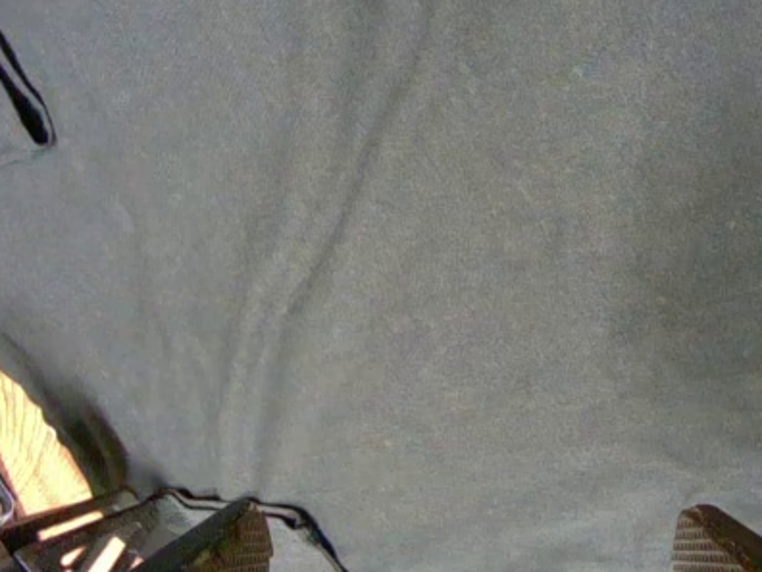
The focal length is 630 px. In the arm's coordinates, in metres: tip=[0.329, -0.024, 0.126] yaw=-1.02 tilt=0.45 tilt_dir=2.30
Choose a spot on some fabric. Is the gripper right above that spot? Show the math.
Fabric: pixel (499, 259)
Going straight down, the gripper lands at: (652, 233)
Gap right in the picture ≈ -0.053 m
Gap up in the picture ≈ -0.020 m
Picture right, in the arm's axes = (cos(yaw), sin(yaw)) = (cos(-1.02), sin(-1.02)) = (0.523, -0.852)
Picture up, in the arm's axes = (-sin(yaw), cos(yaw)) = (0.852, 0.523)
Move = gap right × picture right + gap up × picture up = -0.053 × (0.523, -0.852) + (-0.020) × (0.852, 0.523) = (-0.045, 0.035) m
New position = tip + move = (0.329, -0.024) + (-0.045, 0.035) = (0.284, 0.011) m
Distance to move = √((-0.045)² + 0.035²) = 0.057 m
Lined up (within 0.02 m)? 0.057 ≥ 0.02, so no
